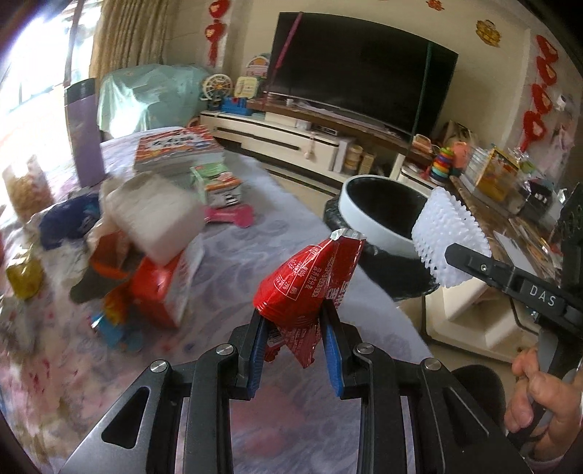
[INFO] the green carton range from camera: 26.5 centimetres.
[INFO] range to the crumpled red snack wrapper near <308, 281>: 9.9 centimetres.
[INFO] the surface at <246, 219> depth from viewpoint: 25.1 centimetres.
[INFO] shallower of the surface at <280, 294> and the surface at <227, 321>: The surface at <280, 294>.
